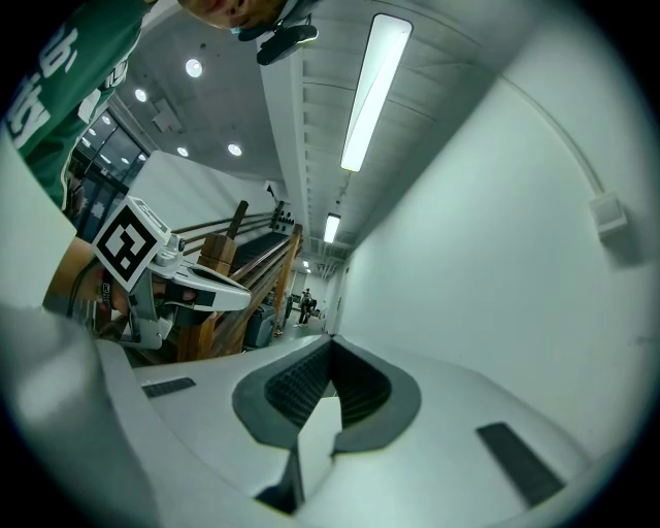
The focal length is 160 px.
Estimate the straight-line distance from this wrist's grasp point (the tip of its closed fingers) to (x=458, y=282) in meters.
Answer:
0.73

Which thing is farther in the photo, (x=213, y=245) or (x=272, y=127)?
(x=272, y=127)

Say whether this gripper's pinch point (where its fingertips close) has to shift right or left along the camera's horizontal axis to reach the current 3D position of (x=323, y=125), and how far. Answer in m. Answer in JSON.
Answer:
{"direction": "left", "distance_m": 0.074}

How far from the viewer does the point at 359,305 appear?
2027 millimetres

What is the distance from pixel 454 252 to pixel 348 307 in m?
2.18

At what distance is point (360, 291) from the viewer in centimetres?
216.8

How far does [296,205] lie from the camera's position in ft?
8.10

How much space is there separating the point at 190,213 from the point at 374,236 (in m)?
2.91

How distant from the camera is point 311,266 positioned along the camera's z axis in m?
4.34

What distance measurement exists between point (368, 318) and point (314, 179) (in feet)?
6.27

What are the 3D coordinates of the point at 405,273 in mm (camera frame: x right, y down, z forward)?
(532, 88, 1059)

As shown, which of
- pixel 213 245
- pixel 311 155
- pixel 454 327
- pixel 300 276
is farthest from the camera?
pixel 300 276

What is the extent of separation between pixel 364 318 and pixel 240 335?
1.54 m

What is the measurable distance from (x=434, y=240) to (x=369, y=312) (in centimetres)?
104.0

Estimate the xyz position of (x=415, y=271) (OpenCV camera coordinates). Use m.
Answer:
(0.544, 0.066, 0.949)

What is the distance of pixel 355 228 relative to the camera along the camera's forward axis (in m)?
3.16

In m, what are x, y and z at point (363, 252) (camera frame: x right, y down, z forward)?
(0.521, -0.157, 2.531)

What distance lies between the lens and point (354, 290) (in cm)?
252.4

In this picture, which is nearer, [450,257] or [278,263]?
[450,257]

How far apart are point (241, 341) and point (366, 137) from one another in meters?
2.56

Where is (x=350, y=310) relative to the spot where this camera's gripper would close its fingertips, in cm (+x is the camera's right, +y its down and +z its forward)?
(30.1, 74.2, 233.2)

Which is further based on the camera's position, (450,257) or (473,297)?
(450,257)

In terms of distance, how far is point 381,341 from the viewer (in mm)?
1136

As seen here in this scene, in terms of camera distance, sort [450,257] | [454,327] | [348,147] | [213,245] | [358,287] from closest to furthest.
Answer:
1. [454,327]
2. [450,257]
3. [213,245]
4. [348,147]
5. [358,287]

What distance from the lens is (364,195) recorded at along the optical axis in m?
2.10

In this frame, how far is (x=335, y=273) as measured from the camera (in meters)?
4.13

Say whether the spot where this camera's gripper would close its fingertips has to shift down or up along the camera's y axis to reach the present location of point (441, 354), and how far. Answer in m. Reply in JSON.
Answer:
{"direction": "down", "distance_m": 0.347}
